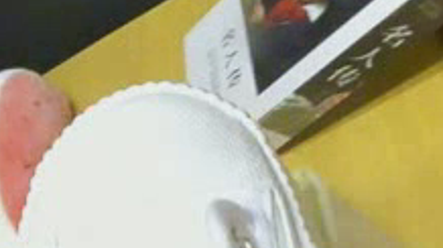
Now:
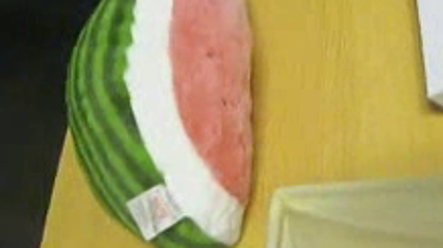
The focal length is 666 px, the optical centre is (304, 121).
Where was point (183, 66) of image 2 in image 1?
[6, 179]
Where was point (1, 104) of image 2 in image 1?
out of view
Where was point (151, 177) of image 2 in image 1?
out of view
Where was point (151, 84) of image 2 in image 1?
out of view
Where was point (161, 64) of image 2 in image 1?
out of view
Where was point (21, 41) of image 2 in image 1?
out of view
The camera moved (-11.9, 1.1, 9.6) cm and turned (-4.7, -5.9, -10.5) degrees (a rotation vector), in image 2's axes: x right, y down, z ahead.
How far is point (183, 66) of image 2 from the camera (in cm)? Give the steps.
Match in image 1: (6, 179)
Lens distortion: too large to triangulate
Estimated depth ≈ 47.3 cm
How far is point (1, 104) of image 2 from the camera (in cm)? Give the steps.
Match in image 1: out of view, so can't triangulate
Estimated depth ≈ 82.6 cm
